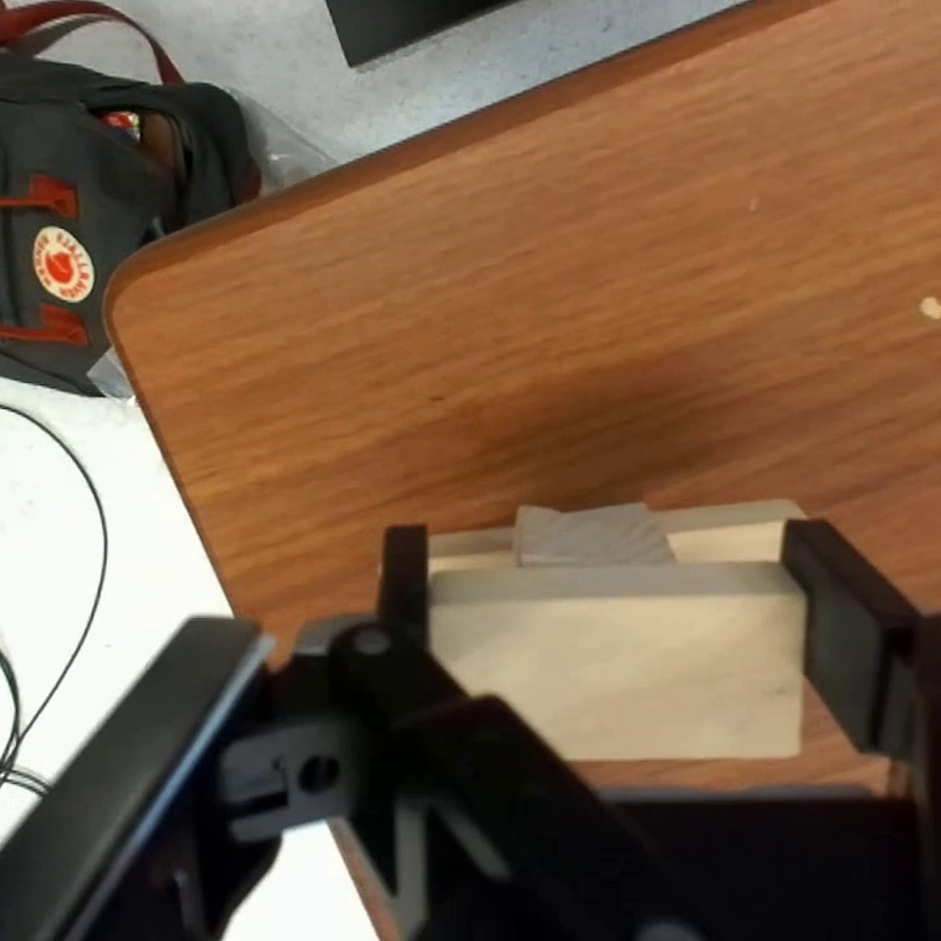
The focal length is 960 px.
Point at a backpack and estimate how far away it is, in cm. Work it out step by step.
Pixel: (20, 165)
Endpoints: (43, 62), (48, 386)
Apparent size = sqrt((48 - 43)^2 + (386 - 62)^2) = 324 px
Actual size ≈ 26.7 cm
Depth = focal length * actual size / apparent size = 960 * 26.7 / 324 = 79.1 cm
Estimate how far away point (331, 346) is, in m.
0.231
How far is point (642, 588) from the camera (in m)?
0.158
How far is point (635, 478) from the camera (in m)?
0.231
